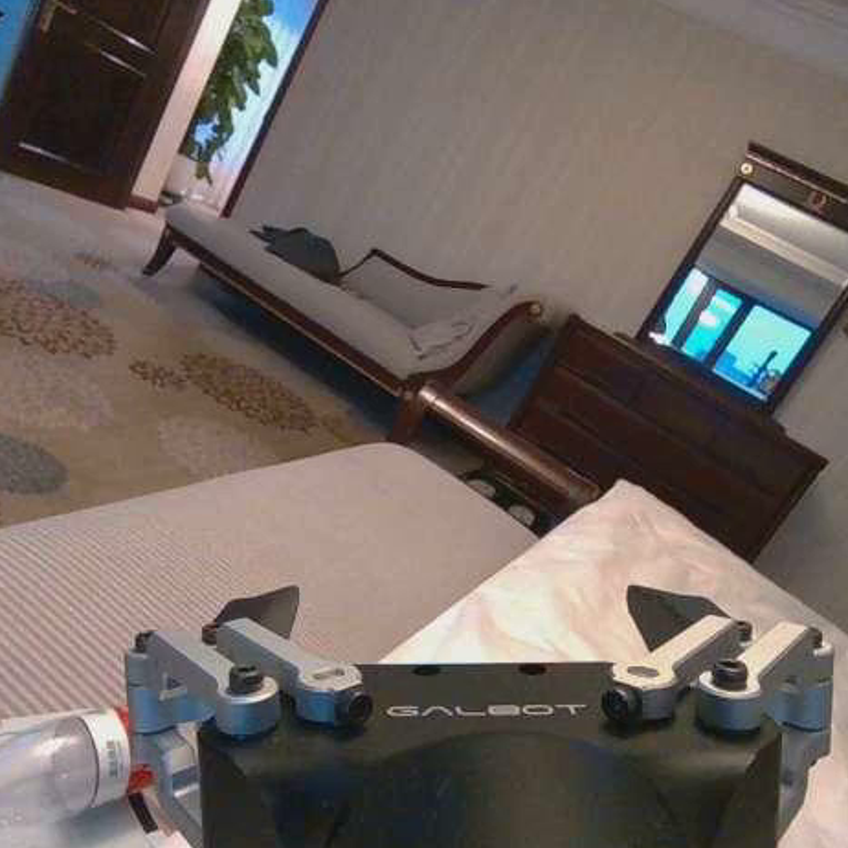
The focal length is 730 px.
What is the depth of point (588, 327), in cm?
297.9
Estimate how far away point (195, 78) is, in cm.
441.3
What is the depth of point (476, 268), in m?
3.602
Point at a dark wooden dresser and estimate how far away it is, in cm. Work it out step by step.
Position in the image: (619, 412)
Edges: (544, 366), (787, 514)
Size in the image = √((787 - 544)² + (514 - 366)²) = 285 px
True size ≈ 110.9 cm
Depth = focal length × true size / size in the image = 730 × 110.9 / 285 = 284.1 cm
